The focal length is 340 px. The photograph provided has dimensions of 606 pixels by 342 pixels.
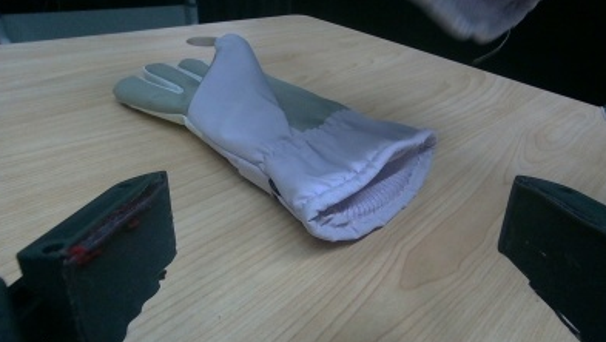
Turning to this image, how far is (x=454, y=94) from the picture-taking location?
35.8 cm

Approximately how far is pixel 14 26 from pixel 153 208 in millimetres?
1698

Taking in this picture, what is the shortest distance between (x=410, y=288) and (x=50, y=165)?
220 mm

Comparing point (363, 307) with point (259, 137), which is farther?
point (259, 137)

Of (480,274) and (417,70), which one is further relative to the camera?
(417,70)

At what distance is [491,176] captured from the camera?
23.6cm

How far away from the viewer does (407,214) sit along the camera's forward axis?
19.6 centimetres

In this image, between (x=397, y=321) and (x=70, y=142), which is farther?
(x=70, y=142)

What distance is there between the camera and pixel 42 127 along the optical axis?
0.791 ft

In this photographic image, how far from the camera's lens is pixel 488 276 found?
0.163 metres

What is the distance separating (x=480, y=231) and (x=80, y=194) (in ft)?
0.743

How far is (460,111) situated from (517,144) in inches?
2.46

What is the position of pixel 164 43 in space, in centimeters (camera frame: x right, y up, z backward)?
(-17.6, 16.1, -42.6)

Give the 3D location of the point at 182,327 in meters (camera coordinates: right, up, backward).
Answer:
(-0.047, -0.061, -0.130)

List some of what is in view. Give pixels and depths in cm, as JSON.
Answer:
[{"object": "small round disc", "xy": [201, 40], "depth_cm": 44.8}]

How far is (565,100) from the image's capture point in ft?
1.202

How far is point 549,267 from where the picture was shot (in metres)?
0.074

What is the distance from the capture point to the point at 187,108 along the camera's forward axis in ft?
0.765
